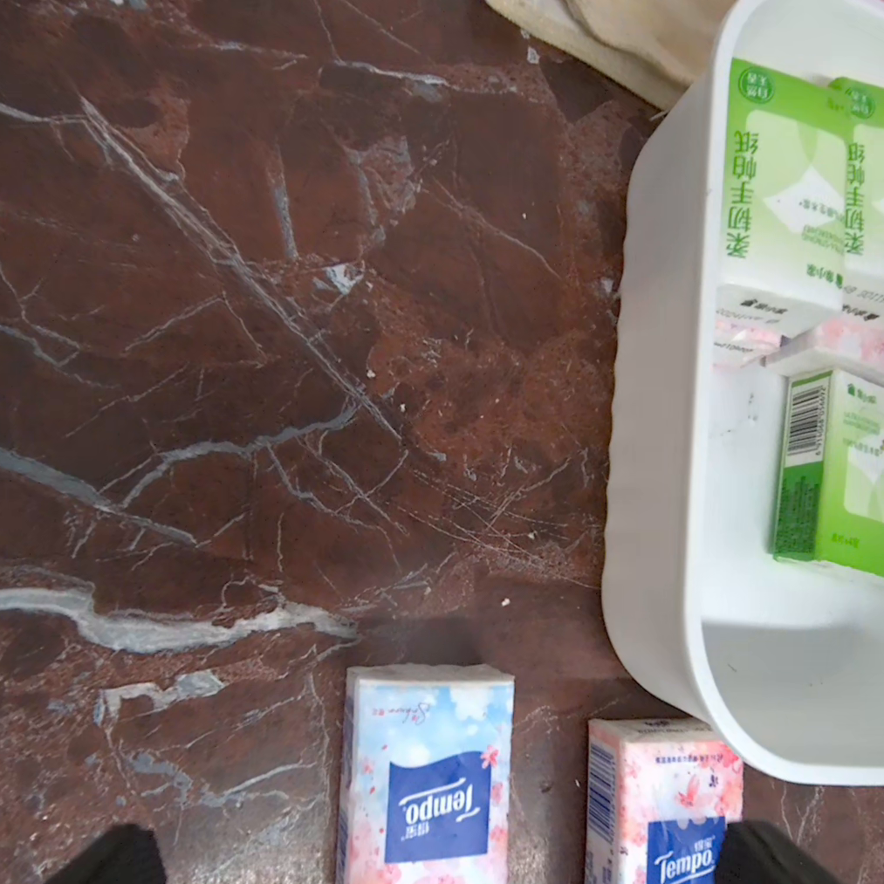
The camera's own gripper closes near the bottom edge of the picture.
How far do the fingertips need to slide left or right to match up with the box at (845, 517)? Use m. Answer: 0.160 metres to the right.
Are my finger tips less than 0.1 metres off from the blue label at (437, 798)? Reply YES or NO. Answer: YES.
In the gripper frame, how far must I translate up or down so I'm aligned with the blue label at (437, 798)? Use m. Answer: 0.061 metres down.
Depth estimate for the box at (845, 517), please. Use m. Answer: Roughly 0.229 metres.
